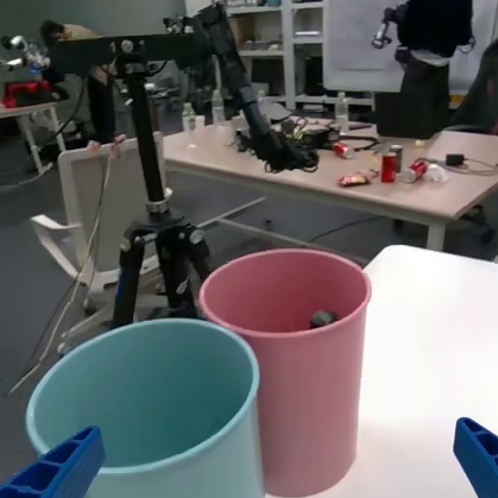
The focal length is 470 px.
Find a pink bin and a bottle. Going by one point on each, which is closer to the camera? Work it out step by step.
Pink bin: at (308, 401), depth ≈ 42.5 cm
Bottle: at (341, 109), depth ≈ 236.4 cm
Depths: 42.5 < 236.4
Closer to the camera: pink bin
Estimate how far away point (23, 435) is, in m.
1.79
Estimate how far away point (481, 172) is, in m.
1.74
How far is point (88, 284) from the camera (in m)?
1.88
